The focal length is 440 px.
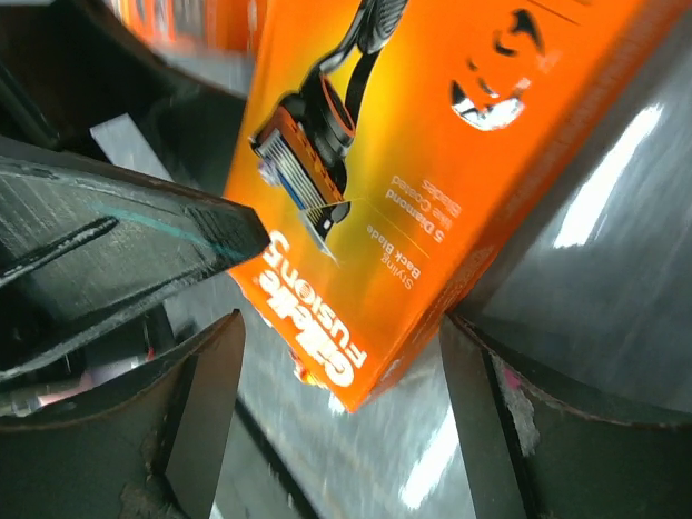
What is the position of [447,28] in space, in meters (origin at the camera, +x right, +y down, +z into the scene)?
(0.024, -0.055, 0.104)

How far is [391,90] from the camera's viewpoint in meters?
0.118

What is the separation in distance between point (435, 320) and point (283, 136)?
0.082 metres

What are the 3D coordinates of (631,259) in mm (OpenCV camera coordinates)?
(71, 0, 107)

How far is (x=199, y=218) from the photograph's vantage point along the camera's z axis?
4.08 inches

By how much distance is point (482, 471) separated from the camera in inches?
4.10

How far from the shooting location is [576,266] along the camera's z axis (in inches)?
4.62

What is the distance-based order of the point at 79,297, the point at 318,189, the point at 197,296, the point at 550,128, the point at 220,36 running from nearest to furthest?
the point at 550,128 < the point at 79,297 < the point at 318,189 < the point at 220,36 < the point at 197,296

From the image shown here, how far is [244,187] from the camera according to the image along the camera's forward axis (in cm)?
17.7

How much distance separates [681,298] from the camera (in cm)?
10.1

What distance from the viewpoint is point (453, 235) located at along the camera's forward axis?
0.115 meters

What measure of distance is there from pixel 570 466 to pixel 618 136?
0.266 ft

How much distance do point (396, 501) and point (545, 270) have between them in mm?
128

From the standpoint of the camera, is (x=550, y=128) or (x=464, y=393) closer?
(x=550, y=128)

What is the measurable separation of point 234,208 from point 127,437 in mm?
55

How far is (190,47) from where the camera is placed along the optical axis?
0.719 ft

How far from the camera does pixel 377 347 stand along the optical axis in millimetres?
144

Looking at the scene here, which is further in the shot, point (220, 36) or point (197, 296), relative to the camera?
point (197, 296)

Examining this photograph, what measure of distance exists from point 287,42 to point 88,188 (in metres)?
0.079

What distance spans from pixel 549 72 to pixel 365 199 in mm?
60

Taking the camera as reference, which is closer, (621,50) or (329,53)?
(621,50)

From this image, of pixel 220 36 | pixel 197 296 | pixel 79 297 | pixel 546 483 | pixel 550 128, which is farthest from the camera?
pixel 197 296

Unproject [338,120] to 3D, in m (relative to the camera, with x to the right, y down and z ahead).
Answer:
(-0.002, -0.043, 0.133)
